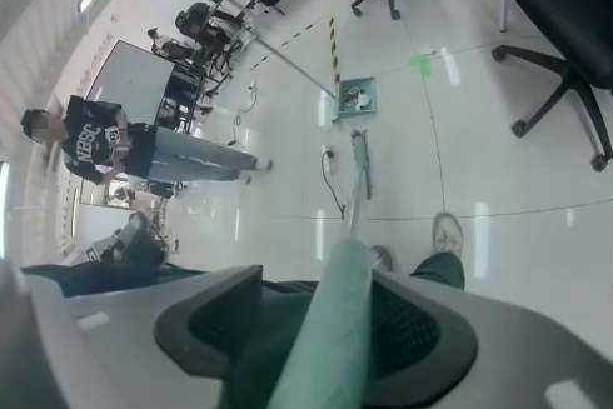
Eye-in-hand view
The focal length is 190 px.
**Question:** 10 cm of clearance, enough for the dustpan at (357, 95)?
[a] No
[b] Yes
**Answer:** [a] No

